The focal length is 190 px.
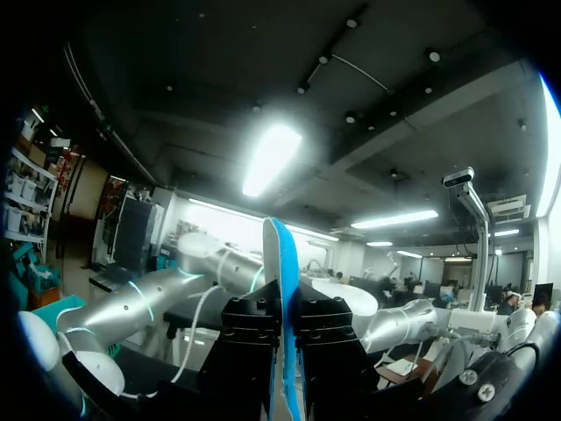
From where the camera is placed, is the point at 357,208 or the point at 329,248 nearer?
the point at 357,208

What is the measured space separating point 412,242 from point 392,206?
3062 millimetres

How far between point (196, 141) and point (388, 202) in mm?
4732

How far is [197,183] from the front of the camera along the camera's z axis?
5582 millimetres

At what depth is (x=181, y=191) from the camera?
5467 millimetres

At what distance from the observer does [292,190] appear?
4.28 metres

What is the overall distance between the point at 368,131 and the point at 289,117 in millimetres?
1177

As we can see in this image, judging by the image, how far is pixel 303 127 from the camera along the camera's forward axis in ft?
8.65

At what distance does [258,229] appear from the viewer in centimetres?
618.4

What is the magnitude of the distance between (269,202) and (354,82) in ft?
14.31

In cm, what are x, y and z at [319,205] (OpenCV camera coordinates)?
(92.4, -36.2, 557.2)

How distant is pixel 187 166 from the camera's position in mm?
4703

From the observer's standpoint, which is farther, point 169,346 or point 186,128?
point 186,128

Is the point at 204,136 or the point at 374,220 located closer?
the point at 204,136

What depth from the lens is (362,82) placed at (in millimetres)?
1599

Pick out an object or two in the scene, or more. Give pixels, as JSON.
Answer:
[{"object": "insole", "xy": [280, 262]}]

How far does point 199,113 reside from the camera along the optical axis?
91.11 inches

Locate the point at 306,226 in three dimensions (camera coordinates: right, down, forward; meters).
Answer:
(0.578, 0.306, 6.180)
